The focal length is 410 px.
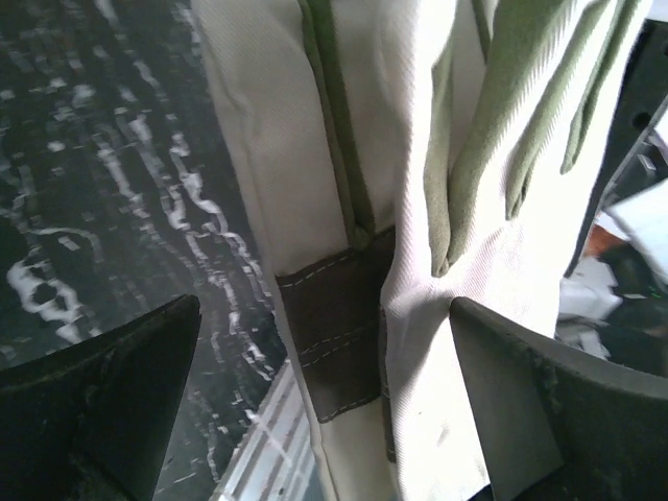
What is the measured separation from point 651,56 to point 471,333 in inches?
6.46

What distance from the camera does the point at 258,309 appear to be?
0.405 m

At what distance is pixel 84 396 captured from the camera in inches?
3.15

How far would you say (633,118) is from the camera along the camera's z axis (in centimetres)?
18.8

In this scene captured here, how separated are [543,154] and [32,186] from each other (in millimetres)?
266

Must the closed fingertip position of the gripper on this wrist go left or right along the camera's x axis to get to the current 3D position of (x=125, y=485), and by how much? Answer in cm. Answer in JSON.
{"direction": "left", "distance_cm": 4.7}

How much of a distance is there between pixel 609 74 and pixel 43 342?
0.284m

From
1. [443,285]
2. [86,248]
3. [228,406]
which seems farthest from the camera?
[228,406]

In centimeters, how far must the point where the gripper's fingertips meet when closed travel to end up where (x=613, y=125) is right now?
16.1

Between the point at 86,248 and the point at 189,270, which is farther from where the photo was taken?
the point at 189,270

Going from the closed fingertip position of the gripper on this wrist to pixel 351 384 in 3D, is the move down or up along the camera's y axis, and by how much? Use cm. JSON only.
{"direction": "down", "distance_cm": 3.0}

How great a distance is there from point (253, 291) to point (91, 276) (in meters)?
0.169

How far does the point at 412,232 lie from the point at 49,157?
24.9 centimetres

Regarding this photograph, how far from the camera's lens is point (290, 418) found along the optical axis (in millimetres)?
401

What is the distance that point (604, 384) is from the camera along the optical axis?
0.230 feet

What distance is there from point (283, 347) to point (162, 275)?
0.531 ft

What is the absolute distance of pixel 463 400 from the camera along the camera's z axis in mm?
171

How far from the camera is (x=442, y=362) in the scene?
0.149 meters

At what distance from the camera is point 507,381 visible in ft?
0.335

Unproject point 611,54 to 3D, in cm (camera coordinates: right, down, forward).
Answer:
(9.3, -6.5, 13.2)

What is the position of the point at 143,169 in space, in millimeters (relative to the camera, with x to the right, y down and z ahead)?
(-144, -67, 321)

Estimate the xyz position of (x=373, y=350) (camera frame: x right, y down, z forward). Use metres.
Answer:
(0.017, 0.035, 0.150)

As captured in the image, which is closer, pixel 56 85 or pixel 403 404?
pixel 403 404

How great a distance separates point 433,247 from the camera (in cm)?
12.3

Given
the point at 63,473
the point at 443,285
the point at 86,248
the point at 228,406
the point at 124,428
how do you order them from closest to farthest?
the point at 63,473 → the point at 124,428 → the point at 443,285 → the point at 86,248 → the point at 228,406

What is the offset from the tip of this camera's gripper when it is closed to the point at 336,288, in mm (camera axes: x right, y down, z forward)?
(4, -7, -15)

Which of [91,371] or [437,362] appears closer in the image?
[91,371]
